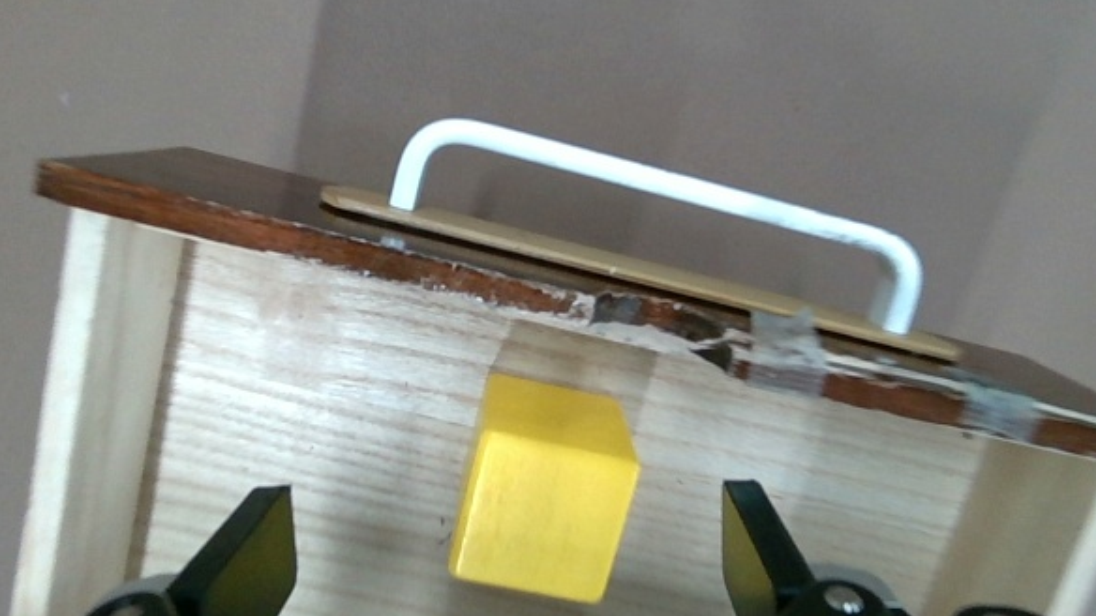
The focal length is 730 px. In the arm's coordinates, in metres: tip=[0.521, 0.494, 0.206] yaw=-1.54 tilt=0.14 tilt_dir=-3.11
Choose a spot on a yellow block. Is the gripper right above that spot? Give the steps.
Yellow block: at (554, 472)
Where the gripper would land: (522, 336)
Error right in the picture ~ 0.010 m
Error up in the picture ~ -0.021 m
Picture right, in the arm's axes = (cos(yaw), sin(yaw)) = (cos(-1.54), sin(-1.54)) = (0.031, -1.000)
Picture up, in the arm's axes = (-sin(yaw), cos(yaw)) = (1.000, 0.031)
Move = error right * picture right + error up * picture up = 0.010 * (0.031, -1.000) + (-0.021) * (1.000, 0.031) = (-0.021, -0.011) m
Goal = tip + move = (0.521, 0.494) + (-0.021, -0.011) = (0.500, 0.483) m
Distance to move = sqrt((-0.021)**2 + (-0.011)**2) = 0.024 m
Lined up (within 0.02 m)? 0.024 >= 0.02, so no
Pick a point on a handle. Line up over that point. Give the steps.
Handle: at (896, 303)
Where the gripper would land: (522, 336)
Error right in the picture ~ 0.118 m
Error up in the picture ~ 0.019 m
Picture right, in the arm's axes = (cos(yaw), sin(yaw)) = (cos(-1.54), sin(-1.54)) = (0.031, -1.000)
Picture up, in the arm's axes = (-sin(yaw), cos(yaw)) = (1.000, 0.031)
Move = error right * picture right + error up * picture up = 0.118 * (0.031, -1.000) + 0.019 * (1.000, 0.031) = (0.023, -0.117) m
Goal = tip + move = (0.521, 0.494) + (0.023, -0.117) = (0.544, 0.377) m
Distance to move = sqrt(0.023**2 + (-0.117)**2) = 0.119 m
Lined up before the move (within 0.02 m)? 0.119 >= 0.02, so no
